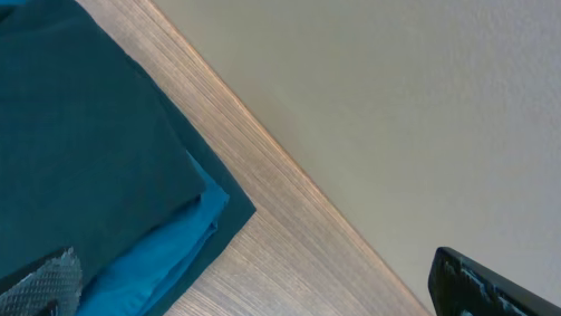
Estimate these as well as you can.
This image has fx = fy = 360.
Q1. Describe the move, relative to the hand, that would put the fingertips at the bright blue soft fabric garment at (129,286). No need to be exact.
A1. 4 inches left, 6 inches down and 5 inches forward.

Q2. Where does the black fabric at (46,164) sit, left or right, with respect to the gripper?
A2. Left, as far as I can tell.

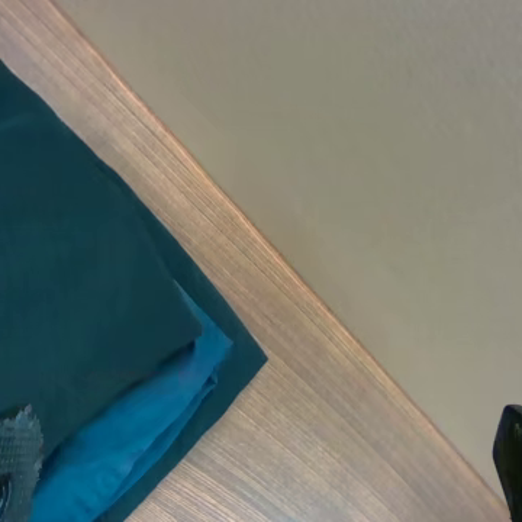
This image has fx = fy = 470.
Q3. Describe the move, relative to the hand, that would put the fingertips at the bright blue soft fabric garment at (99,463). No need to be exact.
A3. 4 inches left, 6 inches down and 5 inches forward.

